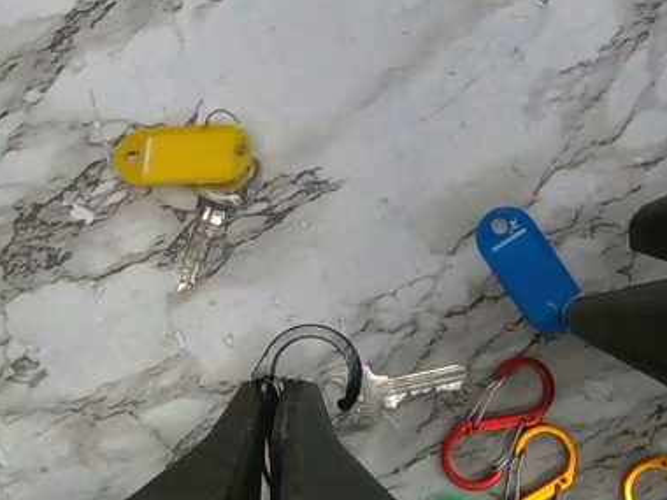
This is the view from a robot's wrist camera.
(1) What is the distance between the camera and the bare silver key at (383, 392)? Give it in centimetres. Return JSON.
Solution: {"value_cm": 24.0}
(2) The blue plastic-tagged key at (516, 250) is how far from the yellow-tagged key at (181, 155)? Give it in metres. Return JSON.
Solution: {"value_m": 0.121}
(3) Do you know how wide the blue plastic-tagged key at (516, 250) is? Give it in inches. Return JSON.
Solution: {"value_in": 0.9}
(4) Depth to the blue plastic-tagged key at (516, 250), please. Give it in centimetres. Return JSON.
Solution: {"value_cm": 24.1}
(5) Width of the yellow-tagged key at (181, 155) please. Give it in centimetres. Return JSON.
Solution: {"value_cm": 2.1}
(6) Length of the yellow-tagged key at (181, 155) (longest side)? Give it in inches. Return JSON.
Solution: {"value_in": 1.9}
